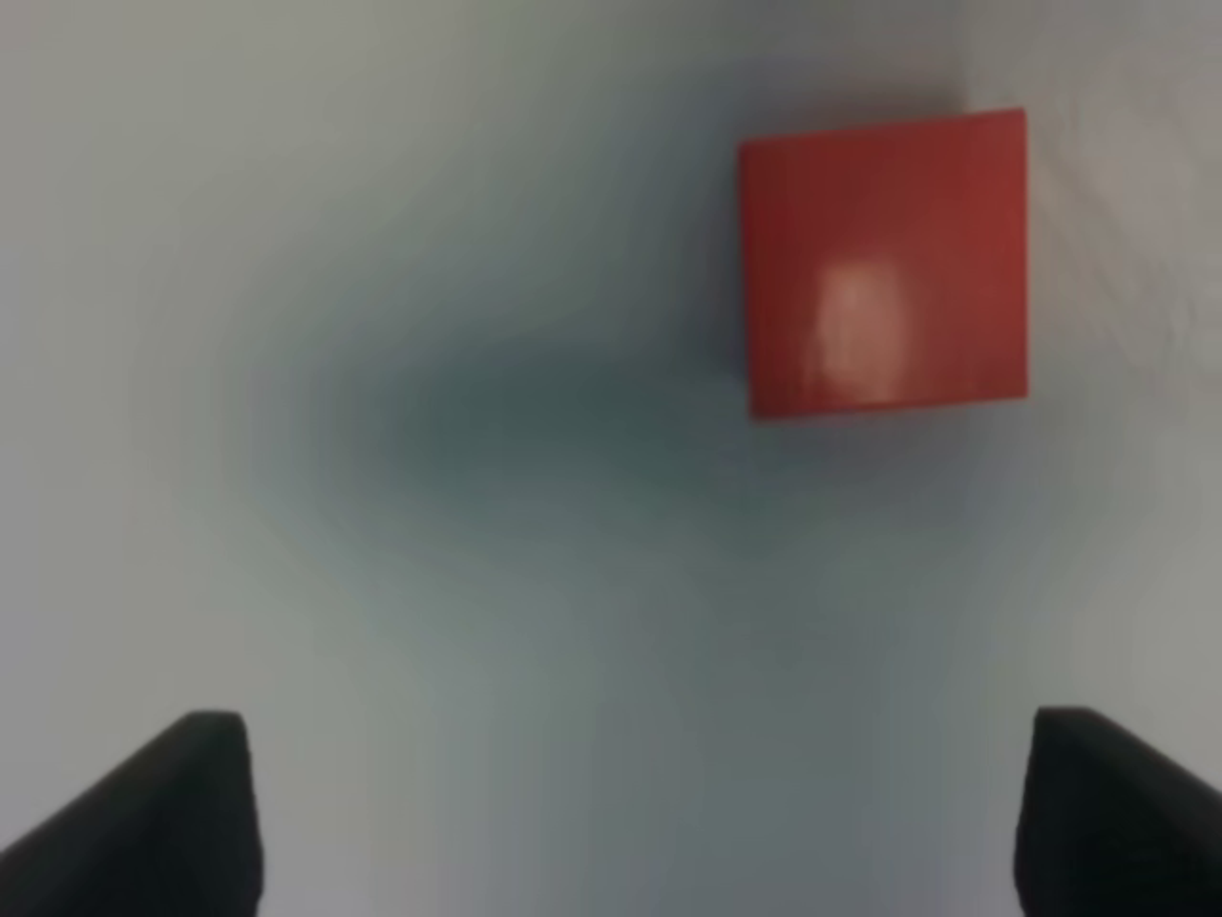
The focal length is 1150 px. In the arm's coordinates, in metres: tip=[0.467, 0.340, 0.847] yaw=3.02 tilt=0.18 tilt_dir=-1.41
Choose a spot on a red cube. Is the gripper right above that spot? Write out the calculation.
Red cube: at (883, 264)
Going straight down, the gripper lands at: (663, 501)
Offset right in the picture ≈ 0.033 m
Offset up in the picture ≈ 0.047 m
Picture right, in the arm's axes = (cos(yaw), sin(yaw)) = (cos(3.02), sin(3.02)) = (-0.993, 0.121)
Picture up, in the arm's axes = (-sin(yaw), cos(yaw)) = (-0.121, -0.993)
Move = offset right · picture right + offset up · picture up = 0.033 · (-0.993, 0.121) + 0.047 · (-0.121, -0.993) = (-0.038, -0.043) m
New position = tip + move = (0.467, 0.340) + (-0.038, -0.043) = (0.429, 0.297) m
Length of the move = √((-0.038)² + (-0.043)²) = 0.057 m
Lined up (within 0.02 m)? 0.057 ≥ 0.02, so no
